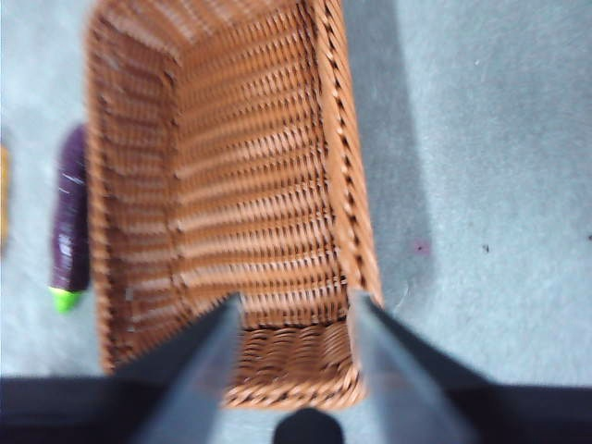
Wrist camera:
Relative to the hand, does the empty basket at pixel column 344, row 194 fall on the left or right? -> right
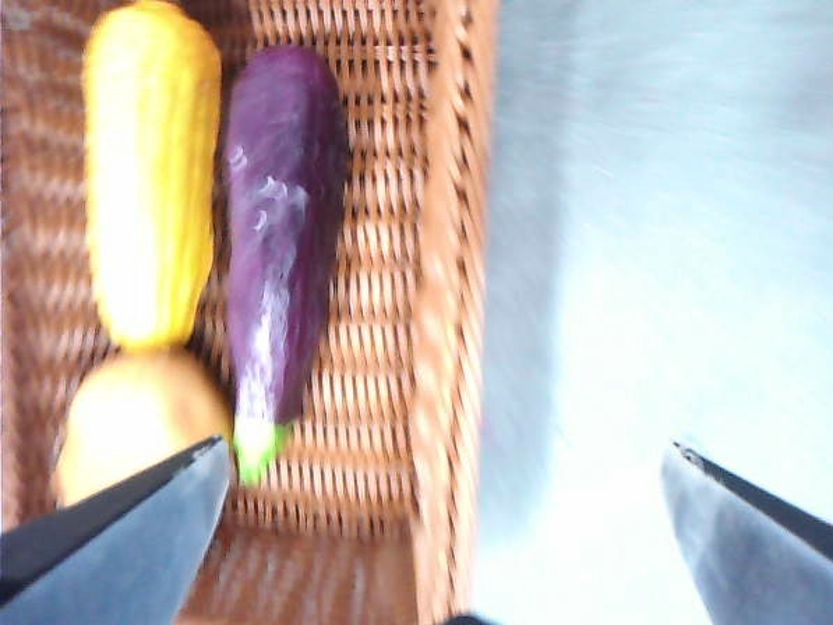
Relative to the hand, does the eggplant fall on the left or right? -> left
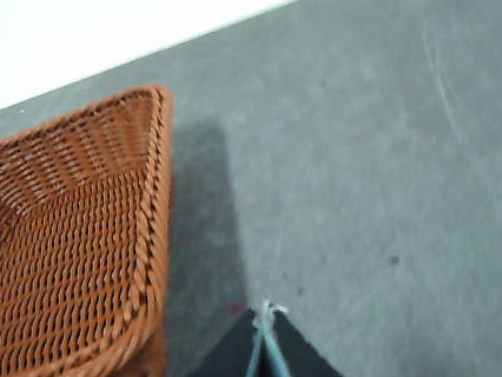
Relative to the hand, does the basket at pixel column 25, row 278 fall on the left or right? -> left
